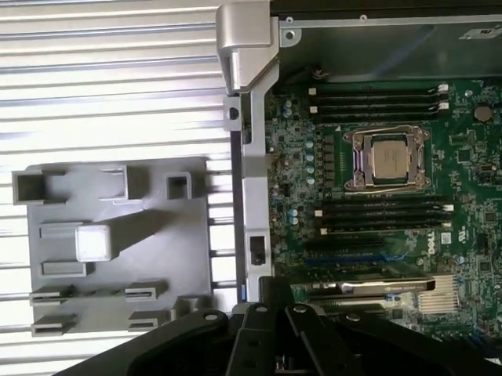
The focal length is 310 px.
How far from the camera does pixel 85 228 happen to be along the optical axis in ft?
0.77

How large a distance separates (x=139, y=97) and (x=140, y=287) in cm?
22.9

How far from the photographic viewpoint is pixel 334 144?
1.173 ft

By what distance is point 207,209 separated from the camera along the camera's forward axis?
0.38 metres

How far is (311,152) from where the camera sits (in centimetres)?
35.7

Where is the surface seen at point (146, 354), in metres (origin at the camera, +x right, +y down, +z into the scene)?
(-0.027, 0.042, 0.080)

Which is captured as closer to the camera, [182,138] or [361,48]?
[361,48]

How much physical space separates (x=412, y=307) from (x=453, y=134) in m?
0.21

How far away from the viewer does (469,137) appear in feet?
1.17

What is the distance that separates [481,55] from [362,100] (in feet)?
0.37

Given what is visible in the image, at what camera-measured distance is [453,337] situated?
361 millimetres

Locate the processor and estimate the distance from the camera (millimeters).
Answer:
[389,156], 351 millimeters

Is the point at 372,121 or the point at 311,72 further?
the point at 372,121

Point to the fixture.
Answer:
(156,234)

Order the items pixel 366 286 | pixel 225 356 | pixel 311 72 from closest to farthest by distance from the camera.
pixel 225 356, pixel 366 286, pixel 311 72

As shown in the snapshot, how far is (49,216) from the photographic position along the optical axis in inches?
14.60

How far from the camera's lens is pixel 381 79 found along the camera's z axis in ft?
1.16

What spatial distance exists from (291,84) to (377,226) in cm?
19.2

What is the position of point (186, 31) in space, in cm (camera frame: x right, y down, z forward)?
(-7.8, -19.7, 37.6)

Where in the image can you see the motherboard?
[463, 259]
